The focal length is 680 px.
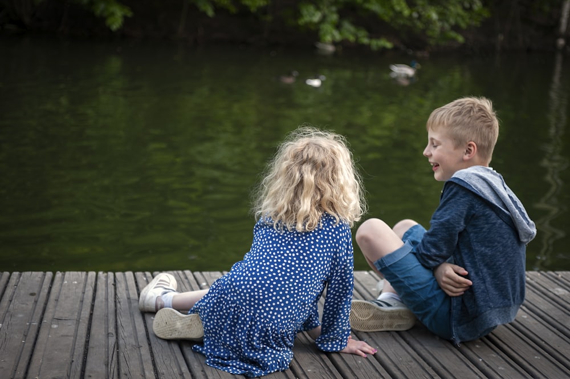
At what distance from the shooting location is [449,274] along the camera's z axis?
2.92 metres

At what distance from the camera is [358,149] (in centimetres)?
866

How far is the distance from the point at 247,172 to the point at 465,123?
4568 millimetres

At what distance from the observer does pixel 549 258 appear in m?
5.64

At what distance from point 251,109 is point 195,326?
26.1 feet

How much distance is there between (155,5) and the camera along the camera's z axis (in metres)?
19.5

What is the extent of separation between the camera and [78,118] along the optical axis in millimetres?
9117

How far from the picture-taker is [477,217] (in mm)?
2865

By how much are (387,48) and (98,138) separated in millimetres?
13911

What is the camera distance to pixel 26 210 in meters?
5.86

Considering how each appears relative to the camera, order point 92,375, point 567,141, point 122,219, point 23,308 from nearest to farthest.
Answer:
point 92,375, point 23,308, point 122,219, point 567,141

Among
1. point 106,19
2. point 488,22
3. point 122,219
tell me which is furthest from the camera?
point 488,22

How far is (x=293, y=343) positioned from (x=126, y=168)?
4667 mm

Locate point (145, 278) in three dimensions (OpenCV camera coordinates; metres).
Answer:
(-0.77, 0.49, 3.70)

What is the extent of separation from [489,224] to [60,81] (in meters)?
9.79

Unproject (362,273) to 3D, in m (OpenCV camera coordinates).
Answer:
(0.46, 0.50, 4.04)

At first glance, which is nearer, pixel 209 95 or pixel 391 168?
pixel 391 168

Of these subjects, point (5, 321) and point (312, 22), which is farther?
point (312, 22)

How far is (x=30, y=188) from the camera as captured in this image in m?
6.39

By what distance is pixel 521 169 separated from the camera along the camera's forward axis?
26.8ft

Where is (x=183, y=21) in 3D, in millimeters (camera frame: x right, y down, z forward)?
(-2851, -4730, 19062)

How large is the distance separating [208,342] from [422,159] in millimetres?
6009

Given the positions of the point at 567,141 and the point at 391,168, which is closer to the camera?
the point at 391,168
